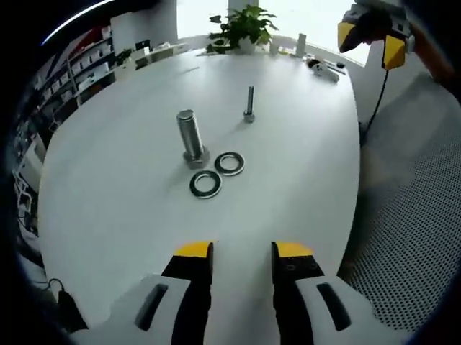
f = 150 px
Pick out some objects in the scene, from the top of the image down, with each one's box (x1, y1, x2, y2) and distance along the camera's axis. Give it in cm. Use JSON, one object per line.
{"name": "silver metal bolt", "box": [243, 86, 255, 123], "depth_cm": 22.5}
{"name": "silver metal bolt", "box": [176, 109, 210, 169], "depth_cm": 16.7}
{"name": "metal washer", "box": [215, 152, 245, 176], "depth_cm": 17.6}
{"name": "metal washer", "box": [189, 170, 222, 199], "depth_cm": 15.7}

